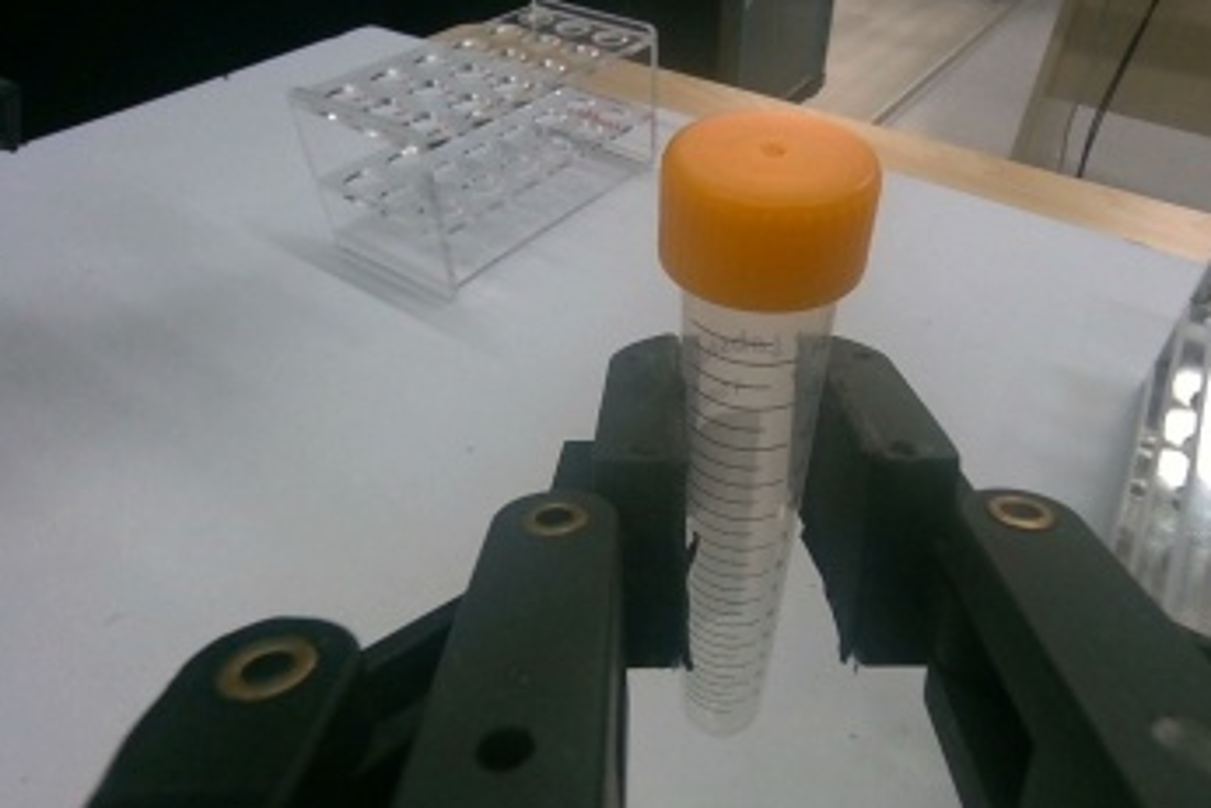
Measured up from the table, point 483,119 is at 6.7 cm.
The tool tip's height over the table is 11.7 cm.
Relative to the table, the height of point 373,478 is 0.0 cm.
